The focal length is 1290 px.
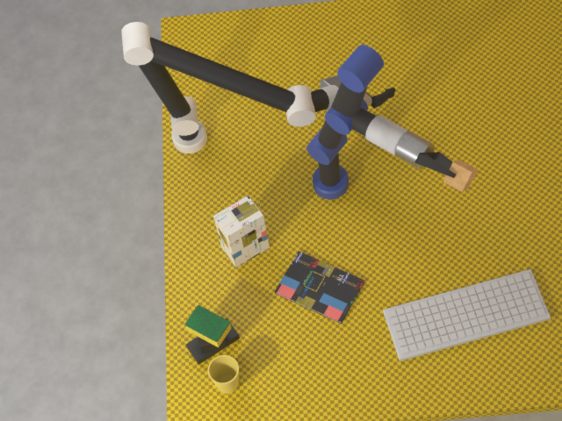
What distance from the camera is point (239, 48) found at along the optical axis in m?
3.402

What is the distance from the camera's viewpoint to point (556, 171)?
10.295ft

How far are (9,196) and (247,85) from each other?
4.455 feet

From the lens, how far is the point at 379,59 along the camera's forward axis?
2.627m

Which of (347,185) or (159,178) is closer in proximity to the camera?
(347,185)

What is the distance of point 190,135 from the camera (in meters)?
3.212

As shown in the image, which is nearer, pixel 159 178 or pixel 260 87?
pixel 260 87

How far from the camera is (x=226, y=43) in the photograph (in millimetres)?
3414

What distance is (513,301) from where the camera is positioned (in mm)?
2959

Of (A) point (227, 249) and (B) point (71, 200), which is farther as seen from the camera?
(B) point (71, 200)

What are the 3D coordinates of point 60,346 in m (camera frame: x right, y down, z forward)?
(-0.645, 0.399, 3.776)

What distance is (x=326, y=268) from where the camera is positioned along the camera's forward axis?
3049 millimetres

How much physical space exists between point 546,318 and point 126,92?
1801mm

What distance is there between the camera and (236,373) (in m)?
2.902

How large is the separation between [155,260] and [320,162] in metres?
1.025

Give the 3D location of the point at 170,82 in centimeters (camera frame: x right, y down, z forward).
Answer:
(-25.8, -30.2, 303.3)

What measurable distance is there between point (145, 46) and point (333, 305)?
733mm
